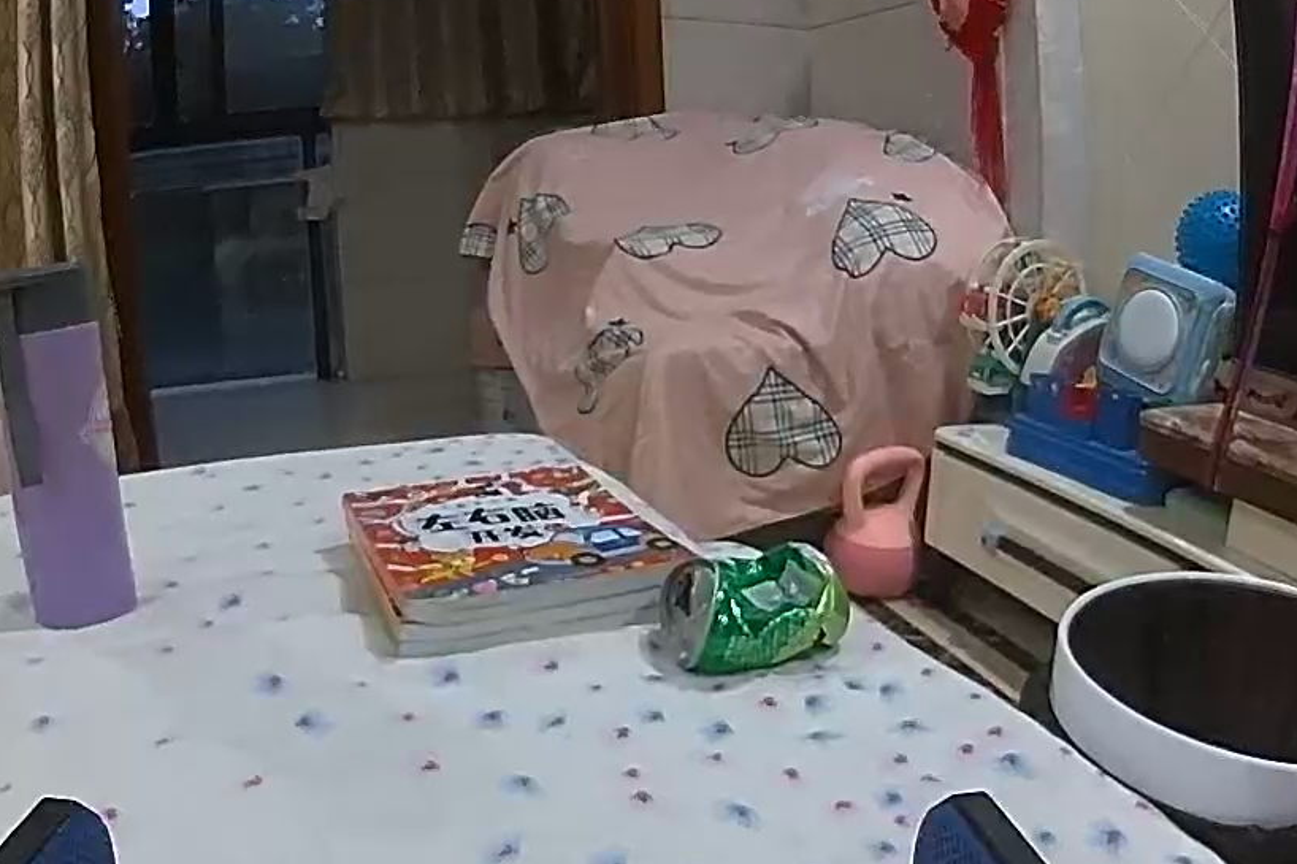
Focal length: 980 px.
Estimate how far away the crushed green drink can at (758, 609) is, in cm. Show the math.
True span ≈ 9.4 cm
Edges: (657, 625), (848, 596)
Span in pixels = √((848 - 657)² + (625 - 596)²) = 193 px
Depth = focal length · true span / span in pixels = 980 · 9.4 / 193 = 47.7 cm
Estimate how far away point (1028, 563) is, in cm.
132.0
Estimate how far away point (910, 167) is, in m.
1.716
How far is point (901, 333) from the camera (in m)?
1.579
